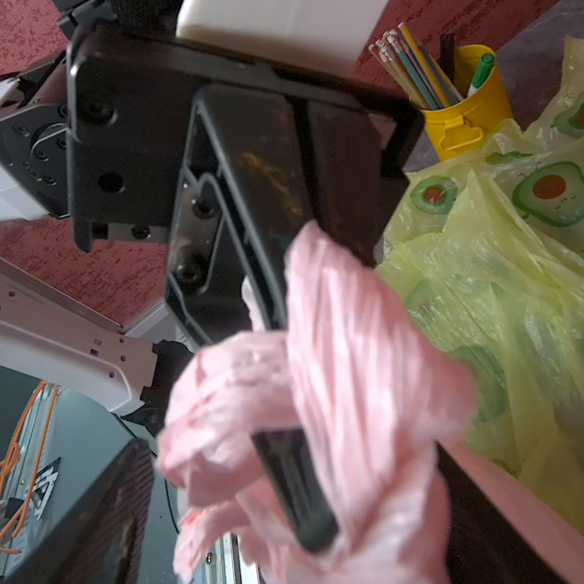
(1) Seen from the camera, to align the gripper with the pencil cup @ 458,126, should I move the gripper left or right?
Solution: right
(2) To move the pencil cup @ 458,126 to the centre of the picture, should it be slid right or left?
Solution: left
